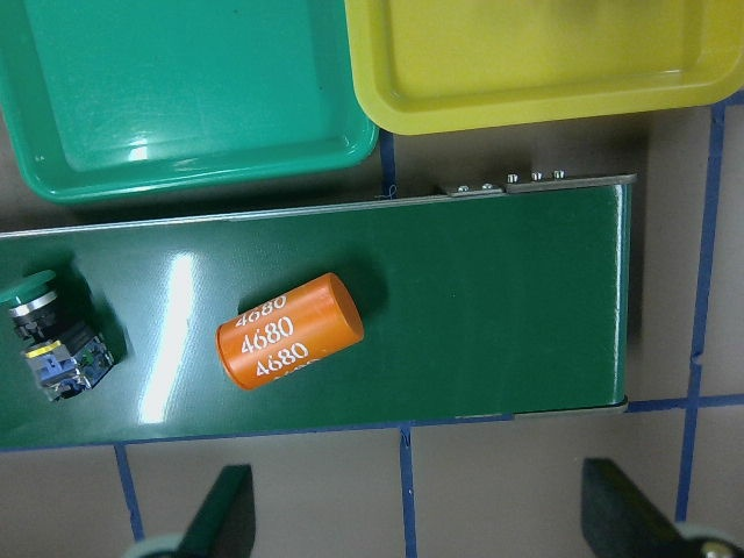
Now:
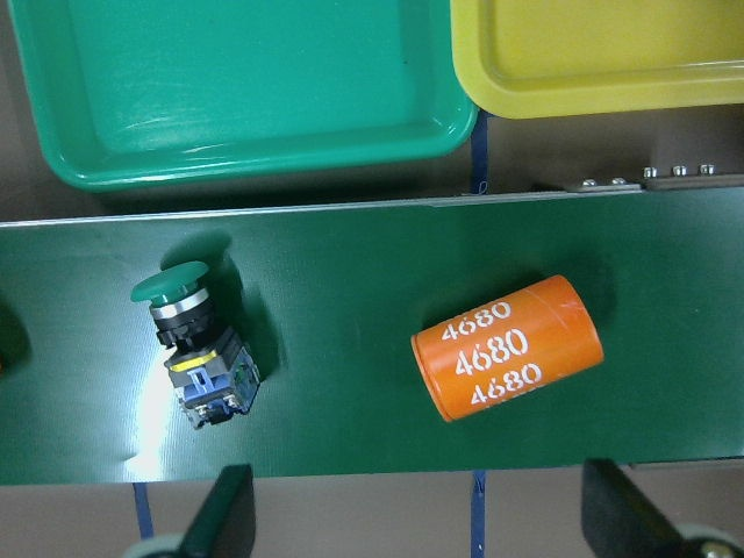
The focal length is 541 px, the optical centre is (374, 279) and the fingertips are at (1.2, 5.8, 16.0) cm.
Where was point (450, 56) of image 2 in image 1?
[352, 84]
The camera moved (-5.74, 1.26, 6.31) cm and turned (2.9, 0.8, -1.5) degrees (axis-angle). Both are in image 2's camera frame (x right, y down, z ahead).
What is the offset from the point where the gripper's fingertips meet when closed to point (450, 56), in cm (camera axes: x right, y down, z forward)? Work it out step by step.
Same point in image 1: (352, 84)
Lens distortion: small
Without the rotation = (352, 84) rotated by (-2.9, -0.8, 1.5) degrees = (350, 114)
Disparity in x = 350 - 450 = -100 px
Pixels from centre = 350 - 374 = -24 px
Depth = (focal length * move right - pixels from centre * move ahead) / disparity = (541 * (-5.74) - (-24) * 6.31) / (-100) = (-3105.34 - (-151.44)) / (-100) = -2953.9 / (-100) = 29.5 cm
Right of the camera = (x - centre x) * depth / focal length = (450 - 374) * 29.5 / 541 = 4.1 cm
Down from the camera = (y - centre y) * depth / focal length = (56 - 279) * 29.5 / 541 = -12.2 cm
Offset = (right, down, depth) - fingertips = (4.1, -12.2, 29.5) - (1.2, 5.8, 16.0) = (2.9, -18.0, 13.5) cm
Is that point where the fingertips would close? no
